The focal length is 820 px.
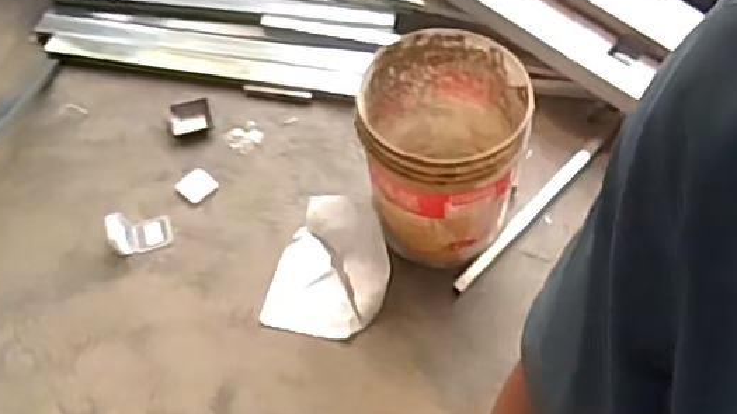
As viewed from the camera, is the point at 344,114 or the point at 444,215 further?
the point at 344,114

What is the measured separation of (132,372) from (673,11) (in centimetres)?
140.3

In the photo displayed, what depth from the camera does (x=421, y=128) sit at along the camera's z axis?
167.5 centimetres

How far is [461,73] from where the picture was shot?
5.160 feet

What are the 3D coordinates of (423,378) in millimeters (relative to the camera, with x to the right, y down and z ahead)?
(100, 306, 1498)

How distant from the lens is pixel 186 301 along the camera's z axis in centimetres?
166.3

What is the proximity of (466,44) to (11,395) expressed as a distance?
3.481ft

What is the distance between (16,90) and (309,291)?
938mm

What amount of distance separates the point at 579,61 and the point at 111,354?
1.125 metres

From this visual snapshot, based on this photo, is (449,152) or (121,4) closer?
(449,152)

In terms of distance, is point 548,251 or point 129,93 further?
point 129,93

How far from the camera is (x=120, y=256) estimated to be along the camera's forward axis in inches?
68.11

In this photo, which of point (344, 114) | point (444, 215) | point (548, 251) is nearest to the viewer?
point (444, 215)

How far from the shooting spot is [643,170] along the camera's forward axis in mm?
251

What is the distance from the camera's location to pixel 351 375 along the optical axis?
4.982ft

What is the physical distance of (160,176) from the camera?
1.837 metres

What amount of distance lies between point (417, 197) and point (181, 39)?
864 mm

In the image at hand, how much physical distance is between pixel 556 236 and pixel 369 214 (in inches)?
15.24

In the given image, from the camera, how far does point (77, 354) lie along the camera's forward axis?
5.430 feet

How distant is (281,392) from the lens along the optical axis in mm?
1526

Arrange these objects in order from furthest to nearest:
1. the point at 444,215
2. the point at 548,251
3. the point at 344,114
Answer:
1. the point at 344,114
2. the point at 548,251
3. the point at 444,215

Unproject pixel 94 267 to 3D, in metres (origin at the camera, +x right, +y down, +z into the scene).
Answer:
(-0.552, 0.119, 1.744)

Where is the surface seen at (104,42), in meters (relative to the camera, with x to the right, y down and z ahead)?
(-0.639, -0.402, 2.042)
